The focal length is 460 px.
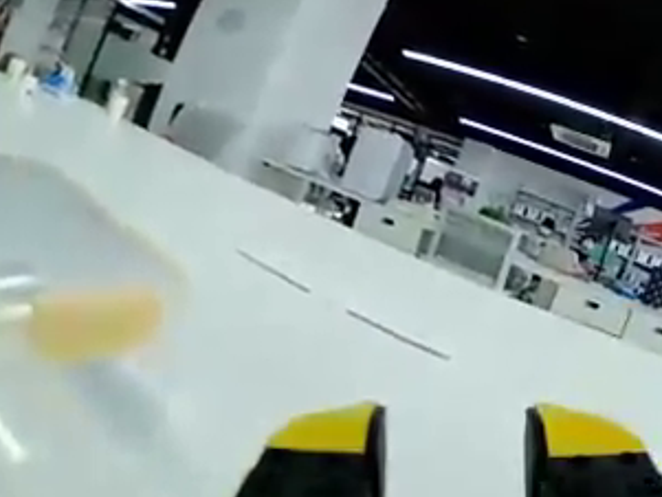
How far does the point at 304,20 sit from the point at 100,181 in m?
2.78

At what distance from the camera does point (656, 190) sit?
12.244 feet

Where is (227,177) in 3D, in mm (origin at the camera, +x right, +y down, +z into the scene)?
(-299, -194, 1286)

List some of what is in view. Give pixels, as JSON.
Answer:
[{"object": "box", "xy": [1, 313]}]

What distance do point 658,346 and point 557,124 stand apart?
290.0cm

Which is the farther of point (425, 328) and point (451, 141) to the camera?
point (451, 141)

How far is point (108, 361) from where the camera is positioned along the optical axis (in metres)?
0.24

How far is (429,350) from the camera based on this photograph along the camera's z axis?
0.47m

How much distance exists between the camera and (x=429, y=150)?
465.8cm

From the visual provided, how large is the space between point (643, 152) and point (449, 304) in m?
4.35

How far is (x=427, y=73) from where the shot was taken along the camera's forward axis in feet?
15.52

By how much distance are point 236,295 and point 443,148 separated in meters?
4.54

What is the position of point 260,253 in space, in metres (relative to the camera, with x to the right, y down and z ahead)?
(-0.094, 0.008, 0.614)

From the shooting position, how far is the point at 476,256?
2273 mm

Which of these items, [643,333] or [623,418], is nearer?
[623,418]

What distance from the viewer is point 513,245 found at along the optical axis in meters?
2.15

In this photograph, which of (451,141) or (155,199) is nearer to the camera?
(155,199)

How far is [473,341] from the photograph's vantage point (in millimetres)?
557
